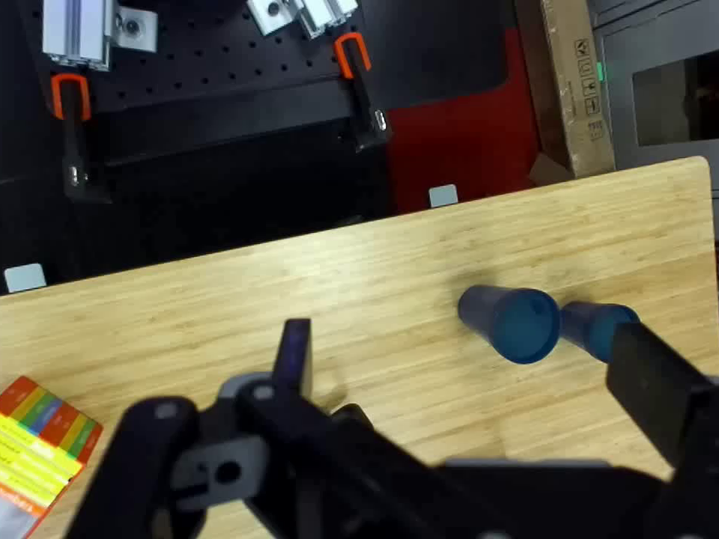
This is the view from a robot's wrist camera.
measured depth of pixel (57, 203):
134 cm
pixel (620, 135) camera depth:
151 cm
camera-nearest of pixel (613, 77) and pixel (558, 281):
pixel (558, 281)
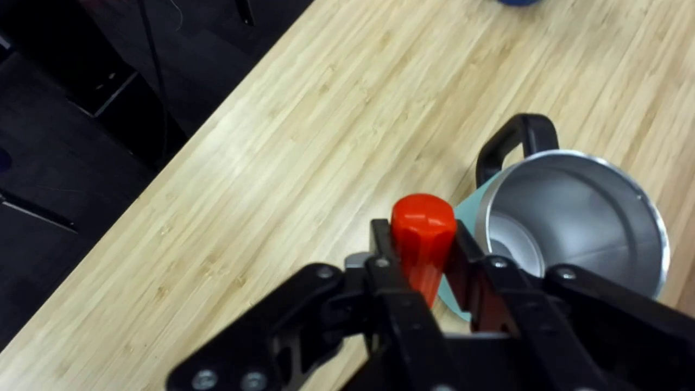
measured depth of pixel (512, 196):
26 cm
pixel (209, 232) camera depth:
28 cm
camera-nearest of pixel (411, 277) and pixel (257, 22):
pixel (411, 277)
